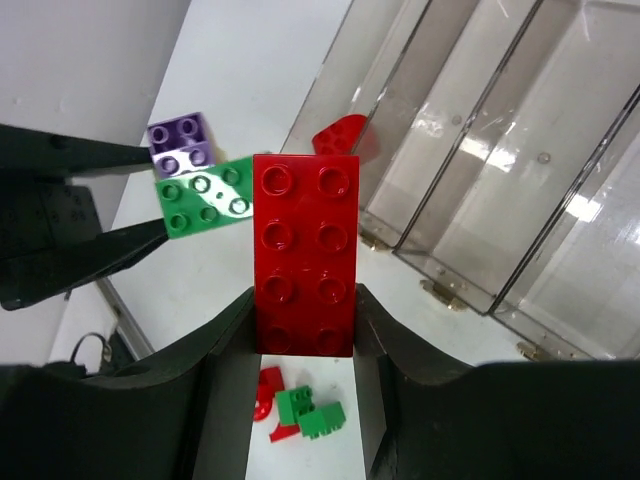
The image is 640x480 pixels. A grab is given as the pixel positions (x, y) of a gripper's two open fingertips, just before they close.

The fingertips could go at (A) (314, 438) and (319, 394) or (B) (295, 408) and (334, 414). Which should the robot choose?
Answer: A

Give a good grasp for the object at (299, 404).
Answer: [[289, 429], [319, 379]]

